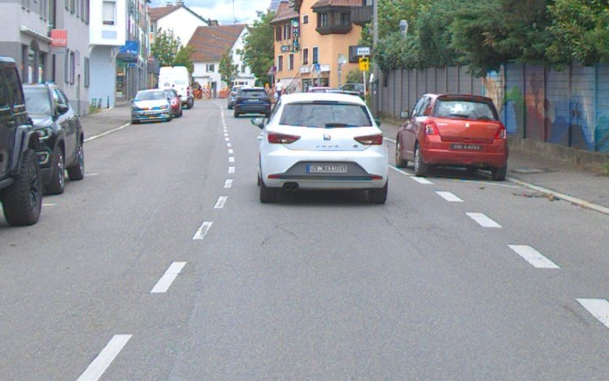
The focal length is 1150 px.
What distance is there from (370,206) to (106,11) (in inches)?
2414

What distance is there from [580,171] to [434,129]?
10.4 feet

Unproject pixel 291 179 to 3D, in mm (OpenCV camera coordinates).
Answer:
(-165, -130, 14653)

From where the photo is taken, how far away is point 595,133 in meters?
22.8

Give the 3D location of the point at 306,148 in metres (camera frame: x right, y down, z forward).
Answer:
(0.03, -0.51, 14.68)

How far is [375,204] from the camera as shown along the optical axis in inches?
612

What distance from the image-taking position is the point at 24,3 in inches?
1622

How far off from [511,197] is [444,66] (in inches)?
797

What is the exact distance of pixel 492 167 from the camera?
21237 millimetres

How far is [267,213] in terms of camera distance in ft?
47.3

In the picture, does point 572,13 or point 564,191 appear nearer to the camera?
point 564,191

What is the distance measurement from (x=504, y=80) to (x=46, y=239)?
765 inches

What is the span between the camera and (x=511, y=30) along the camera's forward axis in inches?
956

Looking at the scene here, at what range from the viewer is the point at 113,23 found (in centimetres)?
7461

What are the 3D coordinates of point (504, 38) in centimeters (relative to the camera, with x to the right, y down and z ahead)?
(439, -316, 2492)

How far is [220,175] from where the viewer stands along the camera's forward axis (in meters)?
20.7

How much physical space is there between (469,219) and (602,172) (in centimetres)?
804

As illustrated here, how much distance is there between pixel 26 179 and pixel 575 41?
1189 cm

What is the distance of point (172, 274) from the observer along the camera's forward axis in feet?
32.3
